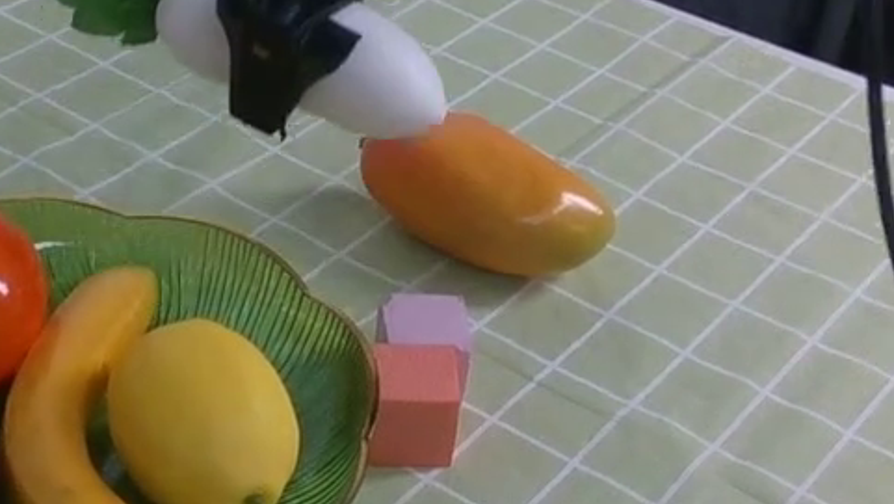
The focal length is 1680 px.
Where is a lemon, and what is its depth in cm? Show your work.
Position in the image: (199, 408)
Endpoints: (125, 467), (282, 383)
Size in pixels = sqrt((282 - 125)^2 + (467 - 383)^2) = 178 px
Real size: about 6.4 cm
Distance = focal length * real size / size in pixels = 1680 * 6.4 / 178 = 60.4 cm
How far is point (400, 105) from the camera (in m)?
0.68
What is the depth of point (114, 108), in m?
0.86
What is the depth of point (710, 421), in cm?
71.3
